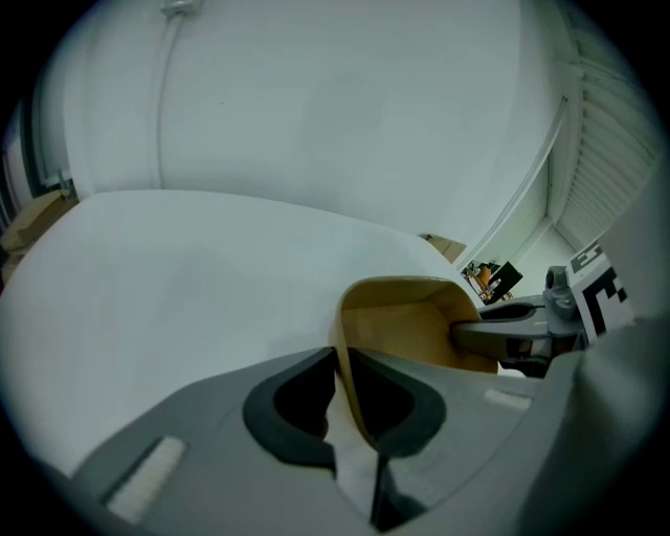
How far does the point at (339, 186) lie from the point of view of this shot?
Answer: 446 millimeters.
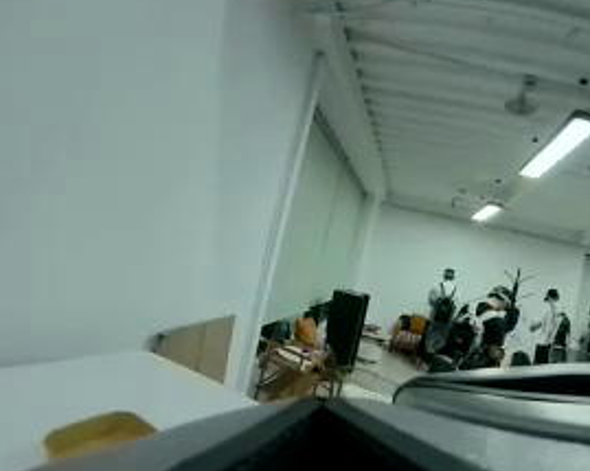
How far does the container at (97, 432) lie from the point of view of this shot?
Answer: 430 millimeters.
